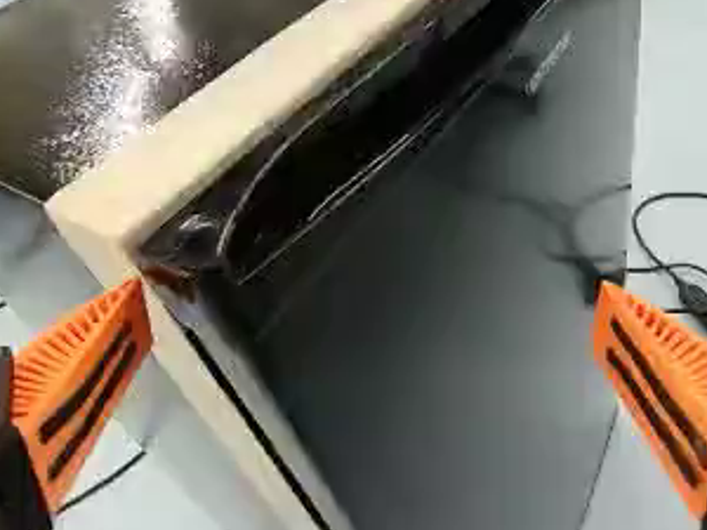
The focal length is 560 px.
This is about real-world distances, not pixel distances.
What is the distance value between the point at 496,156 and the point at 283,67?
119 mm

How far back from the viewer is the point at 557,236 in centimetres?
41.2

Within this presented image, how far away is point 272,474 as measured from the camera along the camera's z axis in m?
0.28

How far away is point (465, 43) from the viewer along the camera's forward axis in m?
0.24

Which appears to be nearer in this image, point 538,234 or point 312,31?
point 312,31

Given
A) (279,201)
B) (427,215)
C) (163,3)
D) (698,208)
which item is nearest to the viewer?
(279,201)

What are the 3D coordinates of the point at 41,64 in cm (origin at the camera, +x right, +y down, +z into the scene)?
(-17.5, -11.2, 30.5)

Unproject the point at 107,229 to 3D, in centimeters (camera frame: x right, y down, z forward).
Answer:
(-7.6, -1.1, 17.6)

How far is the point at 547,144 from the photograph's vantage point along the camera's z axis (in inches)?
13.46

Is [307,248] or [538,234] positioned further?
[538,234]

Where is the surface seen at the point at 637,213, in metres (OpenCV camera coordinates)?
(0.614, -0.113, 1.191)

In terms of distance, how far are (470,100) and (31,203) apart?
0.18 meters

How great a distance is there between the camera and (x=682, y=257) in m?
1.09

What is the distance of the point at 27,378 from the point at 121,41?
22.8 cm

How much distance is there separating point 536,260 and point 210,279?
27.6cm

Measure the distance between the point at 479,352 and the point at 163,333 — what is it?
0.622ft

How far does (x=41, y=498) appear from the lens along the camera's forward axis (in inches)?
5.27

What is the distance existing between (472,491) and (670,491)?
0.58m

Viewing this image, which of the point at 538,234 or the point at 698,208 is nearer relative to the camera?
the point at 538,234

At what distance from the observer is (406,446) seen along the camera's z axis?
0.966 feet

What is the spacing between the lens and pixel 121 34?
0.31 m

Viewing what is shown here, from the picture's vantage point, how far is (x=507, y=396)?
0.41 metres

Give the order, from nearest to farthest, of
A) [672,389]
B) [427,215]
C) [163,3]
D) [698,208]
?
1. [672,389]
2. [427,215]
3. [163,3]
4. [698,208]
